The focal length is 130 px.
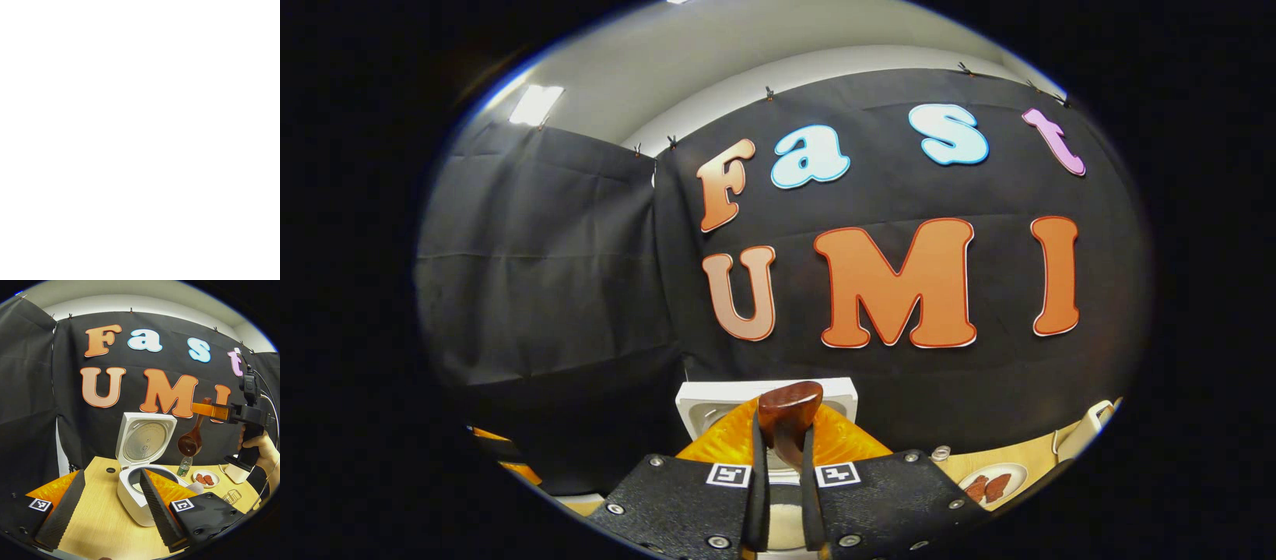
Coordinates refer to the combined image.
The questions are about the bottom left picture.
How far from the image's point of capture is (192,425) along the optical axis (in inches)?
32.31

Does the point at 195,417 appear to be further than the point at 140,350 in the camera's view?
Yes

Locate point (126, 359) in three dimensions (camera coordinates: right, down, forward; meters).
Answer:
(-0.068, -0.453, 0.730)

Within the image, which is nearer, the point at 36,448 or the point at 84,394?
the point at 36,448

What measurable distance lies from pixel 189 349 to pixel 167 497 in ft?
3.157

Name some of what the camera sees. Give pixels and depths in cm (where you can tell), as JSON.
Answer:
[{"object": "bottle", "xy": [184, 467], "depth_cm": 59.8}, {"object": "chopstick holder", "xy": [237, 472]}, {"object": "table", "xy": [103, 521]}, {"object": "wooden spoon", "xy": [190, 441]}, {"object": "small dish", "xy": [206, 477], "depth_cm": 63.4}, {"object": "rice cooker", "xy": [134, 497], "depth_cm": 31.7}]

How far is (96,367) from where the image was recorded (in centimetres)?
75.0

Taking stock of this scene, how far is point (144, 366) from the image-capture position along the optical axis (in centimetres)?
73.8

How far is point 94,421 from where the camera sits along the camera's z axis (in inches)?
33.69

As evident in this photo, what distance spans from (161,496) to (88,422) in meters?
0.880

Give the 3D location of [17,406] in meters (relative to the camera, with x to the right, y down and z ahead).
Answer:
(-0.650, -0.090, 0.423)

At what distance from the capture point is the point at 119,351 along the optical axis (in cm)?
71.8

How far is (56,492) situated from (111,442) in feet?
2.720

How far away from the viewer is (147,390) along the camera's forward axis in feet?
2.516

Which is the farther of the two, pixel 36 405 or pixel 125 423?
pixel 36 405

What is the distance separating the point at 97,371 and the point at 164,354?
0.477 meters

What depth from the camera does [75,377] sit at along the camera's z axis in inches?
30.93

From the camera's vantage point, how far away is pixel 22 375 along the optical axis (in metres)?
0.432
